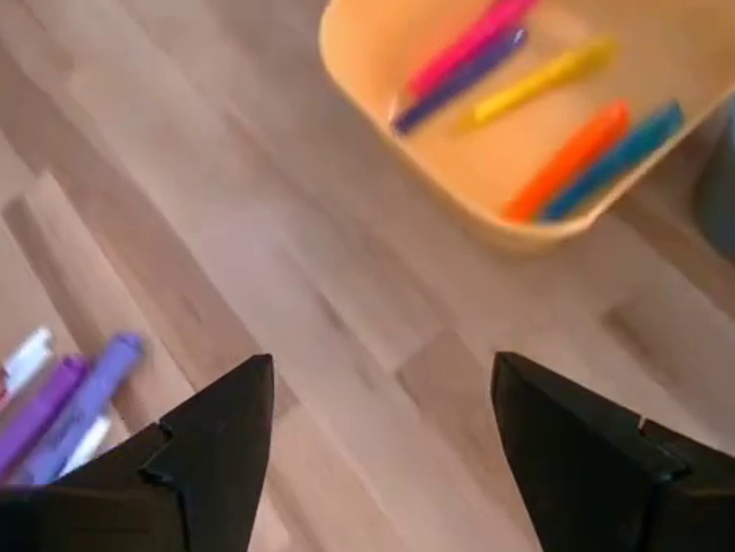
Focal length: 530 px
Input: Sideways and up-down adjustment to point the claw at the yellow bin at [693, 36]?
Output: Right: 16.6 cm, then up: 8.0 cm.
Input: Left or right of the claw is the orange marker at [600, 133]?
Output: Right.
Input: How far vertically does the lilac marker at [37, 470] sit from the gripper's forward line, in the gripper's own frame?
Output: Down: 13.7 cm.
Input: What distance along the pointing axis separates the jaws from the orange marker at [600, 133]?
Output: 16.6 cm.
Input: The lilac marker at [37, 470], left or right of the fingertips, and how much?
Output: Left: 17.3 cm.
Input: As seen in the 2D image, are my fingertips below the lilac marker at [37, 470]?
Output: No.
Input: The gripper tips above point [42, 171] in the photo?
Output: No.
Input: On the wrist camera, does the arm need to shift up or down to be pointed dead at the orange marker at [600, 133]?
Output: Up.
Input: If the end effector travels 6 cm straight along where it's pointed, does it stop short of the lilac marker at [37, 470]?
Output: Yes.
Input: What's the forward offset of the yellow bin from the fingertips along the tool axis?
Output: 18.9 cm.
